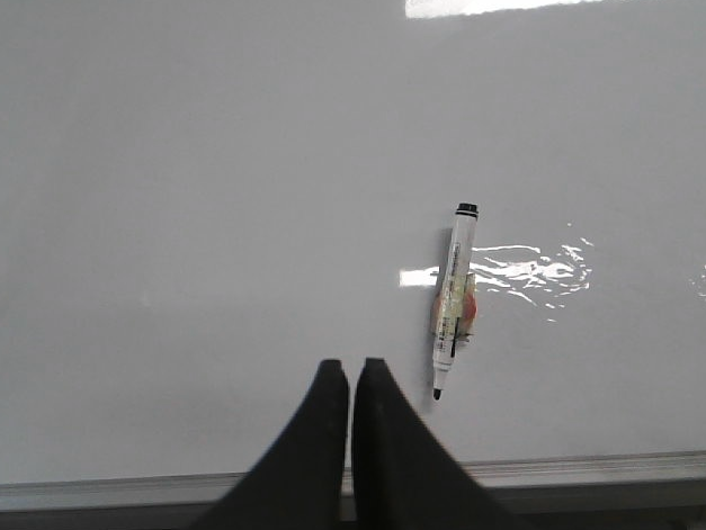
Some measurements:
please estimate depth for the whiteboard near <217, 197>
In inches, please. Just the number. 16.4
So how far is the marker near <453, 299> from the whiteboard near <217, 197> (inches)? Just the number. 7.5
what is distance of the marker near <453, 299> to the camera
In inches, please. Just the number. 15.0
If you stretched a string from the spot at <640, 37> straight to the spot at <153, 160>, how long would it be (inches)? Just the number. 15.0
